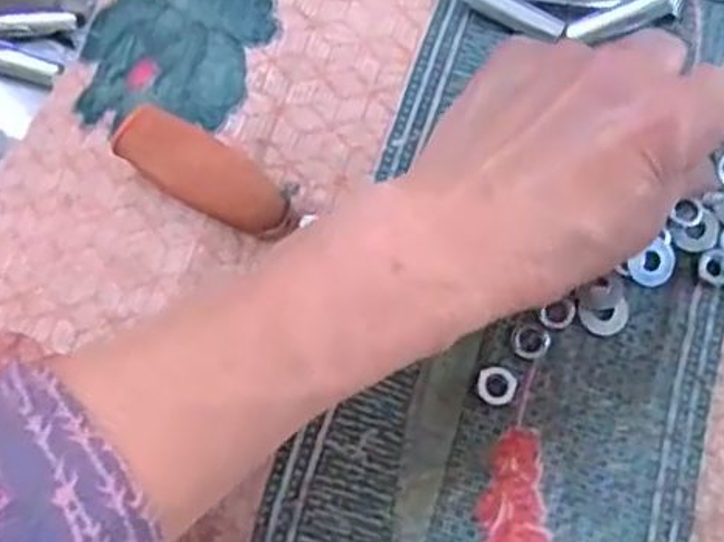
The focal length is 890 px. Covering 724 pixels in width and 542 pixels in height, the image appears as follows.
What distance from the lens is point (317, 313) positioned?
246mm

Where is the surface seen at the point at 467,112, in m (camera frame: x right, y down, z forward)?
(0.034, -0.051, 0.282)

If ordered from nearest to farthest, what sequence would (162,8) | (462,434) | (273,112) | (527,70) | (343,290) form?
(343,290)
(527,70)
(462,434)
(273,112)
(162,8)

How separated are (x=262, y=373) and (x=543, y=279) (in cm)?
8.6

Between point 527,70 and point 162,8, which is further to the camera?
point 162,8

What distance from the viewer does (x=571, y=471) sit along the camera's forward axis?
300 millimetres

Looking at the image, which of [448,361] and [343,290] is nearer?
[343,290]

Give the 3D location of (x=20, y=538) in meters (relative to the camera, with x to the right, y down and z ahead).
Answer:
(-0.081, 0.064, 0.226)

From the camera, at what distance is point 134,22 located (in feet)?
1.262

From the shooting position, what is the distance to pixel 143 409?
0.792 feet

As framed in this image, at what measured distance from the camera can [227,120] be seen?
34.5 cm

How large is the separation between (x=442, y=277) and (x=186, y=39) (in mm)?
171

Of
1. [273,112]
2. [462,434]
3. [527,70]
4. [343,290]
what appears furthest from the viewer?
[273,112]

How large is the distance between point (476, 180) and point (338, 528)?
0.414 ft

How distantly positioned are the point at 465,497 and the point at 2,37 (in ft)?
1.077

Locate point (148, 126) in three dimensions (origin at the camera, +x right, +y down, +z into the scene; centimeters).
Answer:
(-7.6, -5.3, 33.3)

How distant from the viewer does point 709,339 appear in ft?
1.028

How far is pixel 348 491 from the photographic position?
0.302 metres

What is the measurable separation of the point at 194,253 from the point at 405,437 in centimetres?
10.1

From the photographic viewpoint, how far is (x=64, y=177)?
14.29 inches

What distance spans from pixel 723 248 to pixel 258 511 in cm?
19.2

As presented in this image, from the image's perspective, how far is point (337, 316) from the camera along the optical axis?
0.809ft

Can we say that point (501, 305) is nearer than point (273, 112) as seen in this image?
Yes
